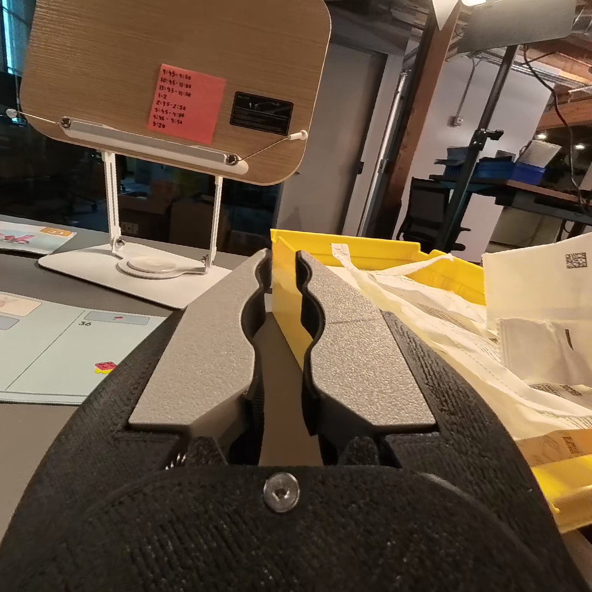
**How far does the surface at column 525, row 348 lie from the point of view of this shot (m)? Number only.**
0.215

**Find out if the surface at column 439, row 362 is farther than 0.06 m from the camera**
Yes

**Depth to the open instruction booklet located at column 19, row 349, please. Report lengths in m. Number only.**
0.220

